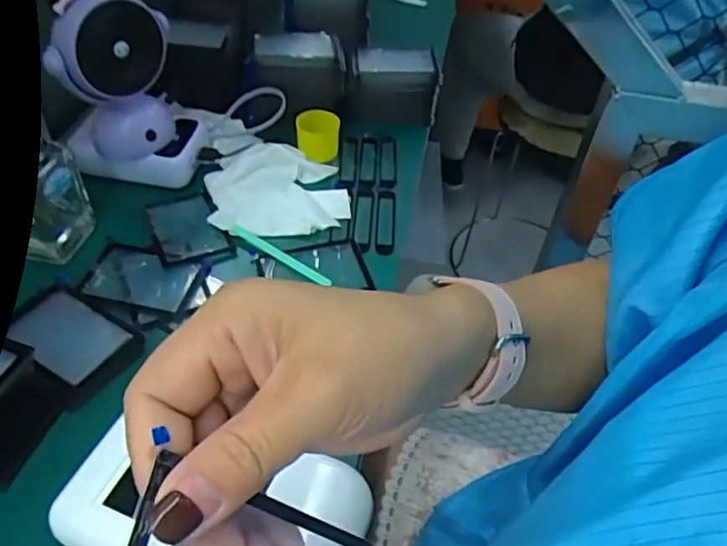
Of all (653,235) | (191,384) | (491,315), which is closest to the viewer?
(191,384)

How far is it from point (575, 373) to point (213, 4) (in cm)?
51.9

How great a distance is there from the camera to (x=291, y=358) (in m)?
0.178

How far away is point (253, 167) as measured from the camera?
1.745 ft

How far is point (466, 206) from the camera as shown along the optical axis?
1731 mm

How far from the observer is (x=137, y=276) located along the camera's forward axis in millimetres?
447

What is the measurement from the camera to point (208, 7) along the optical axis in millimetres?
612

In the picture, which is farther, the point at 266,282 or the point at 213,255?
the point at 213,255

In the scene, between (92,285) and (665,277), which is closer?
(665,277)

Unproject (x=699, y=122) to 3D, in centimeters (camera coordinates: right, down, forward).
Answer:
(19.7, -8.8, 35.1)

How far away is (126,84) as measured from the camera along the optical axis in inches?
17.88

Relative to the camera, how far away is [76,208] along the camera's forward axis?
46.4 cm

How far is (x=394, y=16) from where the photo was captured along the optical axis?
0.876 meters

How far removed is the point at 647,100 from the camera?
340mm

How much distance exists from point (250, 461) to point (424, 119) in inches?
19.54

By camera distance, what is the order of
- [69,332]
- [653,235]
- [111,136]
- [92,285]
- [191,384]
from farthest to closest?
[111,136] → [92,285] → [69,332] → [653,235] → [191,384]

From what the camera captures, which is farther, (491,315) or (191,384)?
(491,315)

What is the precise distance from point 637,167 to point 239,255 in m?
0.295

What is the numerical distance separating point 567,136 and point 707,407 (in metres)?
1.059

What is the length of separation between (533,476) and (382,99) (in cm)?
39.0

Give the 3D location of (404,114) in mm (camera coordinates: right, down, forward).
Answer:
(42, -159, 601)

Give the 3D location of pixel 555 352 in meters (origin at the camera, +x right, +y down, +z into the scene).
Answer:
(0.090, 0.037, 0.282)

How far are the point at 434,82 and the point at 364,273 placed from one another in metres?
0.232
